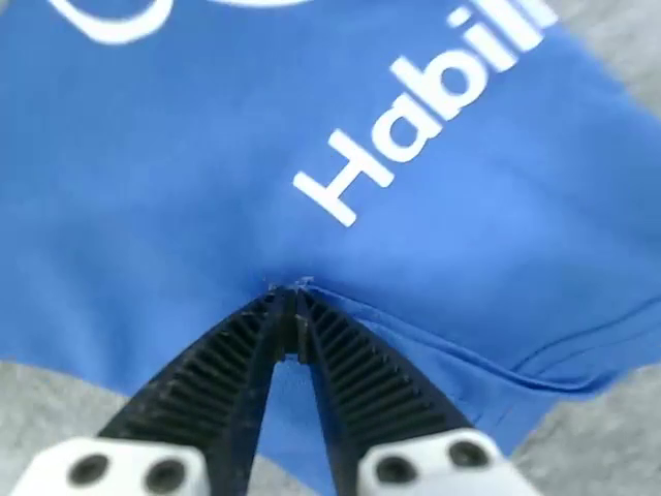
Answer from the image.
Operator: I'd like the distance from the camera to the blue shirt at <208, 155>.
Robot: 5.3 inches
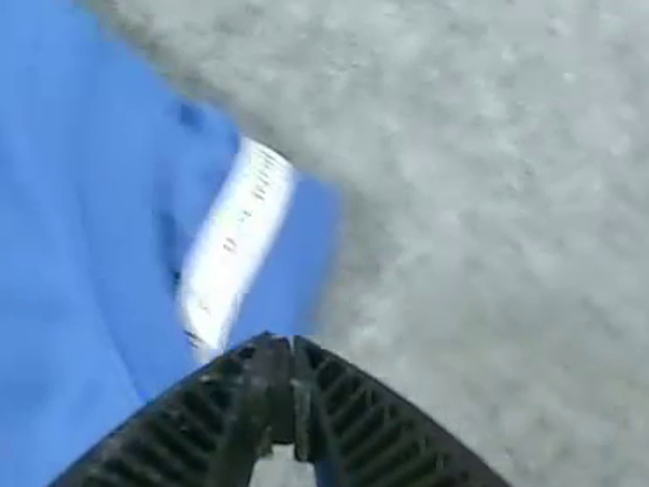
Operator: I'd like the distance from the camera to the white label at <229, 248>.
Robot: 7.6 inches
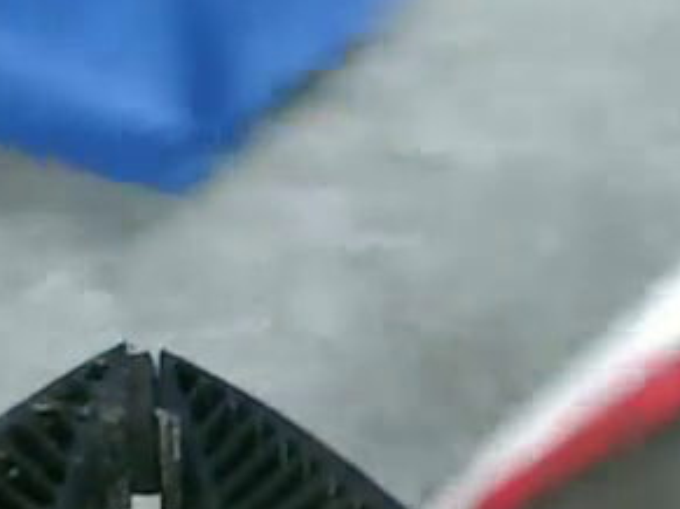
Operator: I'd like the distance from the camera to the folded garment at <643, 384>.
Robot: 10.5 inches
